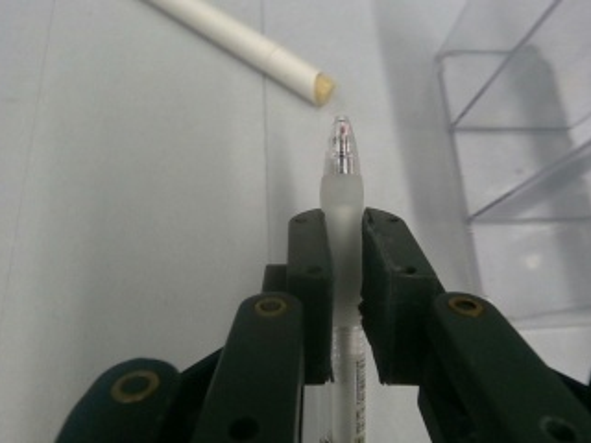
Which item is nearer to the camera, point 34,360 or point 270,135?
point 34,360

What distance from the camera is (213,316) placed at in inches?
5.67

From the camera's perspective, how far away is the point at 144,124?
164 mm

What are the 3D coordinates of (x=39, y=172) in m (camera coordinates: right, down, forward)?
(-0.098, -0.019, 0.156)

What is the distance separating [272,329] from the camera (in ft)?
0.20

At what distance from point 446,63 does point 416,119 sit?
0.03 meters

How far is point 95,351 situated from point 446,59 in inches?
7.32

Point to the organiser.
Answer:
(564, 167)

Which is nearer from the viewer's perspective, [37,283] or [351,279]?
[351,279]

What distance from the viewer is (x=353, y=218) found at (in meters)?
0.10

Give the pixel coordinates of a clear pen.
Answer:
(342, 167)

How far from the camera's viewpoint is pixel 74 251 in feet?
0.49

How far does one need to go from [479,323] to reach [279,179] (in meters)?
0.11

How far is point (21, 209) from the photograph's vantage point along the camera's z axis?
0.497 feet

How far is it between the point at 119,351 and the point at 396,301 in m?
0.11

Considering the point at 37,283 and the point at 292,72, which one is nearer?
the point at 37,283

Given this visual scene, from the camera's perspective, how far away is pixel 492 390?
5.0 cm

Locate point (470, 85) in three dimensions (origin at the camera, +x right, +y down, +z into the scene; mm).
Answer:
(78, -61, 177)

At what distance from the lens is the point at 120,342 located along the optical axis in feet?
0.46
